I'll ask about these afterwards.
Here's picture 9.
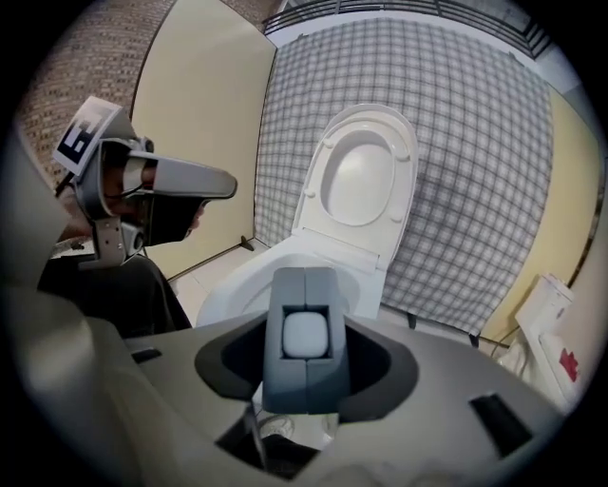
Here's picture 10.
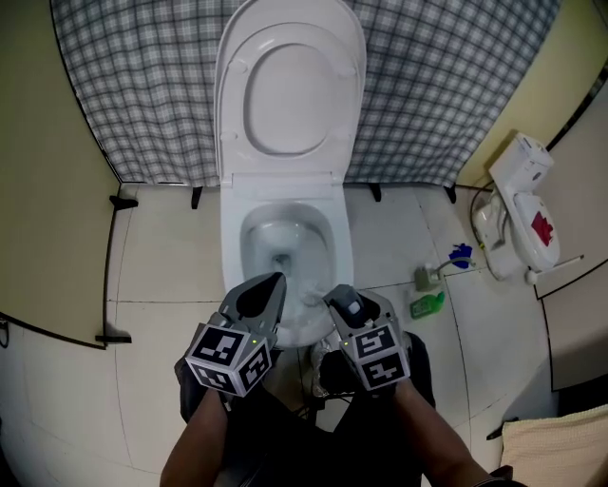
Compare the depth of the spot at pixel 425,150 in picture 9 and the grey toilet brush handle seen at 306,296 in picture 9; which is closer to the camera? The grey toilet brush handle seen at 306,296 in picture 9 is closest.
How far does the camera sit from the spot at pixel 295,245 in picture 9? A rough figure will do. Its depth is about 0.52 metres.
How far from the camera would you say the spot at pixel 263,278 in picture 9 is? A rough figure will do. Depth: 0.37 metres.
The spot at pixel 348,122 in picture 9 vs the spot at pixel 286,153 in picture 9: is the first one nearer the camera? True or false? True
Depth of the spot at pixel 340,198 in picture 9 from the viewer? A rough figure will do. That's 0.51 metres.
